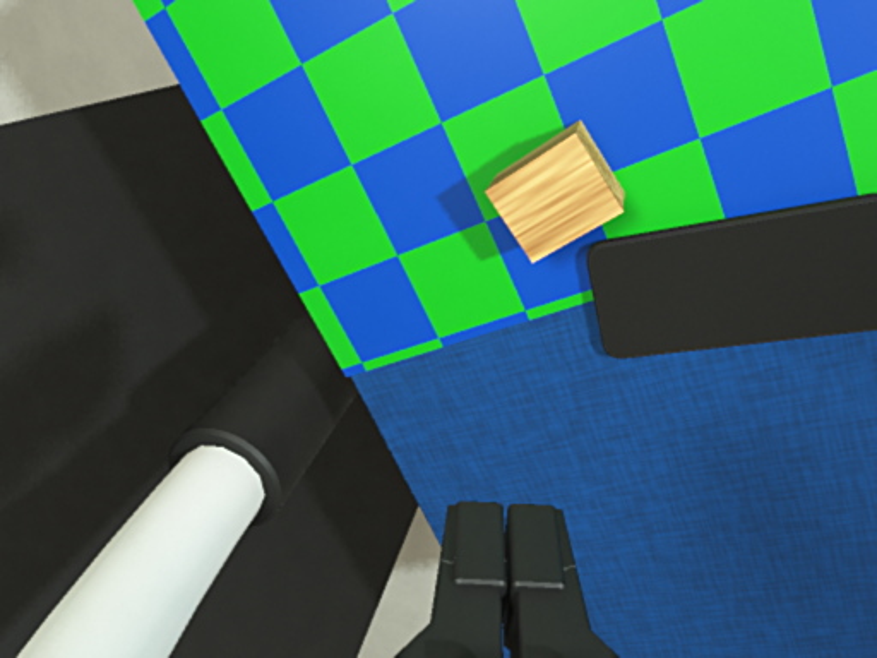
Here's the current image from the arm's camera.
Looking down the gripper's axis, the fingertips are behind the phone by 21 cm.
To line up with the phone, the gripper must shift right.
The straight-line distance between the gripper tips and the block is 21 cm.
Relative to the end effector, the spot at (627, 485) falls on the right.
